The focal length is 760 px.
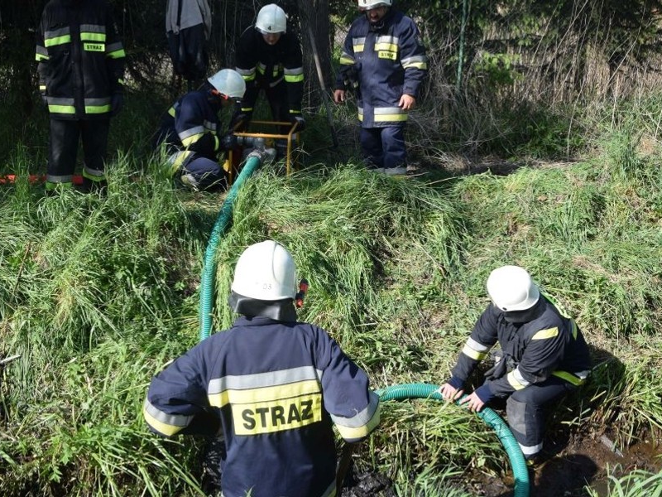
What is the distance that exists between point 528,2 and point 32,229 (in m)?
5.75

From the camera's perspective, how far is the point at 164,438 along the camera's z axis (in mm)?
4097

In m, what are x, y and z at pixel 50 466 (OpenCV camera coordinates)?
(-1.47, 1.14, 3.98)

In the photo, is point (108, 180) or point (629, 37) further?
point (629, 37)

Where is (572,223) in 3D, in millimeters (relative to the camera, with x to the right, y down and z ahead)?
(1958, -205, 6231)

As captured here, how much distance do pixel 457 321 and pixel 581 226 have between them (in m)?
1.65

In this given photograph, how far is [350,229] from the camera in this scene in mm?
5538

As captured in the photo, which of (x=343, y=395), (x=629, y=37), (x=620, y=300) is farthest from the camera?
(x=629, y=37)

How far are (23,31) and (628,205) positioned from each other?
18.2ft

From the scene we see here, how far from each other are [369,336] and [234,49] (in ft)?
14.0

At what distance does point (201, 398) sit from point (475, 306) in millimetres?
2967

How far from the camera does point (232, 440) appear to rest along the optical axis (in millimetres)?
3026

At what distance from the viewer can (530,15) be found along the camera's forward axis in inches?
325

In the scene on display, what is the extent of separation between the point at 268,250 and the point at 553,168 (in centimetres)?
483

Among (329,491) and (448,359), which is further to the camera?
(448,359)

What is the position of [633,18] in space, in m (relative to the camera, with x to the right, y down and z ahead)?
(3.22, -2.45, 8.19)

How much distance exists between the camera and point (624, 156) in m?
6.69

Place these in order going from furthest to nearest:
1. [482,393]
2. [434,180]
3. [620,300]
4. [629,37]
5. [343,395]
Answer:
[629,37], [434,180], [620,300], [482,393], [343,395]

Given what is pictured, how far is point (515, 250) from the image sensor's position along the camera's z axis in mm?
6041

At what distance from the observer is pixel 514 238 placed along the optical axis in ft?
20.3

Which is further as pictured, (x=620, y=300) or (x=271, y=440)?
(x=620, y=300)

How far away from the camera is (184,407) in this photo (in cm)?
294

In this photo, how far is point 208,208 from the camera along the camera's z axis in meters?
5.82
